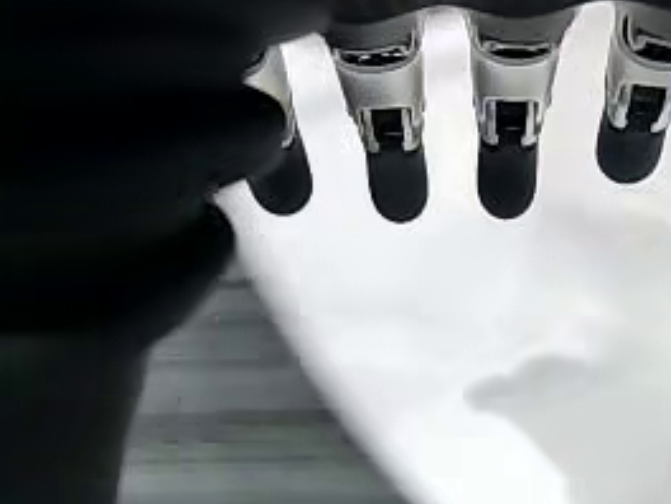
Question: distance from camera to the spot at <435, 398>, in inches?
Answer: 10.1 in

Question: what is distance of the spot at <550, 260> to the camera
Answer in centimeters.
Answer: 26.6 cm

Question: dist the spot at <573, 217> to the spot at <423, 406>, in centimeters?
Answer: 8.2 cm

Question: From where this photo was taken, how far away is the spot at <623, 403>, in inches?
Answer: 9.6 in

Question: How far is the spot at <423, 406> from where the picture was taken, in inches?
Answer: 10.1 in

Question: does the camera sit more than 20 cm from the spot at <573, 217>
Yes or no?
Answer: Yes

